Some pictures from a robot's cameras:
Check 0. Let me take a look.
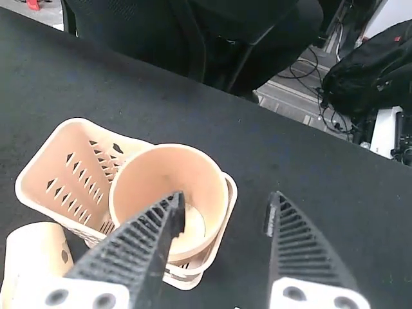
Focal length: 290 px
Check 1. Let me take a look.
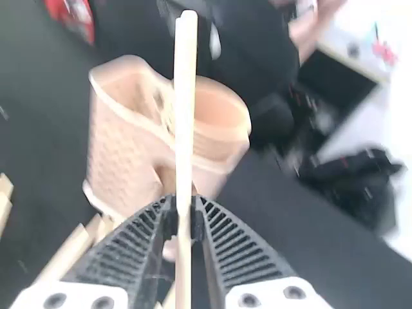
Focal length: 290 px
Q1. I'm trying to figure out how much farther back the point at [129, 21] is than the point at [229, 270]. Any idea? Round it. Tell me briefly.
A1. 0.49 m more distance.

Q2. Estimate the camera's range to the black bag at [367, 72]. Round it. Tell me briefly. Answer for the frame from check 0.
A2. Roughly 0.88 m.

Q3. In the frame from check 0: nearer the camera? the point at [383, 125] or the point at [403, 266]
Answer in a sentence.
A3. The point at [403, 266] is in front.

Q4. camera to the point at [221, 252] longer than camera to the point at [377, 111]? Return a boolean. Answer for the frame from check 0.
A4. false

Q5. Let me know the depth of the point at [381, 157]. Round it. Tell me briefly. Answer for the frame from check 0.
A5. 0.40 m, roughly.

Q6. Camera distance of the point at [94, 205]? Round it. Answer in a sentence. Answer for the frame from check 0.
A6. It's about 0.30 m away.

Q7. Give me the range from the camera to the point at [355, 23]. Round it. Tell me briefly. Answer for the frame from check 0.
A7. Around 1.07 m.

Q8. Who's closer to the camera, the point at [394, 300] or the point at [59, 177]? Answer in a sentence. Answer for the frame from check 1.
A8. The point at [59, 177] is nearer the lens.

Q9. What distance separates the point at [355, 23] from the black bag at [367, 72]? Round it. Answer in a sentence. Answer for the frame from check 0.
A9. It comes to 0.31 m.

